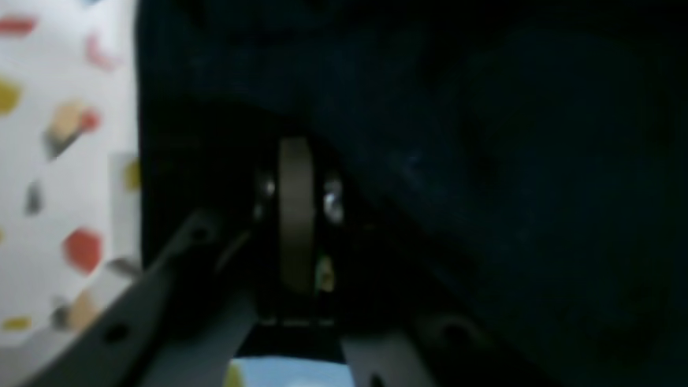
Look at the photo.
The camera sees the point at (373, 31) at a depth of ten centimetres.
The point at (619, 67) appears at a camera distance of ten centimetres.
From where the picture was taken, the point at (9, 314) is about eleven centimetres away.
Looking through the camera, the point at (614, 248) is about twelve centimetres away.
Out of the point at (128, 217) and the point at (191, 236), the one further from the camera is the point at (128, 217).
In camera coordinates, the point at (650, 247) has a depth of twelve centimetres.
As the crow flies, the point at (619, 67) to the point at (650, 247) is five centimetres.
